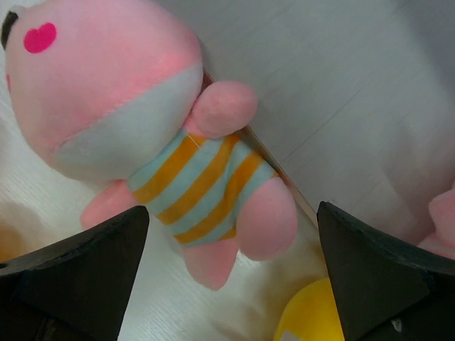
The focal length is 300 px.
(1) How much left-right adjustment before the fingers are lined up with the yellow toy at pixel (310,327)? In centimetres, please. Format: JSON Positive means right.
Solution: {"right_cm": 5.0}
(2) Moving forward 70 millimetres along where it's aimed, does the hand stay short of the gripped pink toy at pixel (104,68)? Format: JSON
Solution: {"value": false}
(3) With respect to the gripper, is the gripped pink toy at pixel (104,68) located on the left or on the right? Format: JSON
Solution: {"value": "left"}
